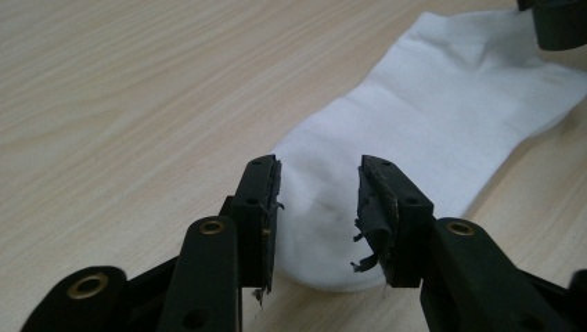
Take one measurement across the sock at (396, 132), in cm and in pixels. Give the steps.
Real size ≈ 8.2 cm
Edge pixels: (356, 87), (465, 209)
Apparent size = sqrt((465 - 356)^2 + (209 - 87)^2) = 164 px
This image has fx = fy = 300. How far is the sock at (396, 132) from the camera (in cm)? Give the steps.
Depth = focal length * real size / apparent size = 300 * 8.2 / 164 = 15.0 cm
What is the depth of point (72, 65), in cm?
18.6
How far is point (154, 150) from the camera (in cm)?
15.3
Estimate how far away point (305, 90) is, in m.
0.174
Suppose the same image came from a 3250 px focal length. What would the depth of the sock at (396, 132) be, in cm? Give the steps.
Depth = focal length * real size / apparent size = 3250 * 8.2 / 164 = 162.5 cm
